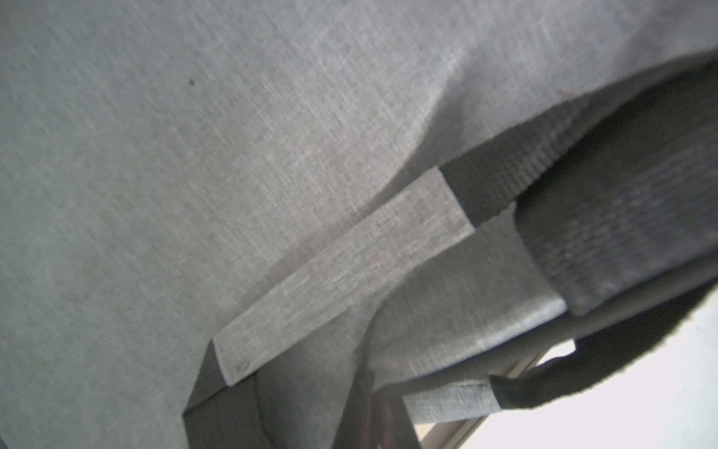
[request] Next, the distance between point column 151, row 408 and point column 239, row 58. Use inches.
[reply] 5.2 in
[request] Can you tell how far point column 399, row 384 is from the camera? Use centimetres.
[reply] 9.5 cm
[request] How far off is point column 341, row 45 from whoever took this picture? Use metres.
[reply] 0.076 m
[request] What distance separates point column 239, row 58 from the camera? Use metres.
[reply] 0.081 m
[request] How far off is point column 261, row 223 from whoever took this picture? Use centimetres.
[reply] 8.9 cm
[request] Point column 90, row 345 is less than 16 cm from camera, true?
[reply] yep
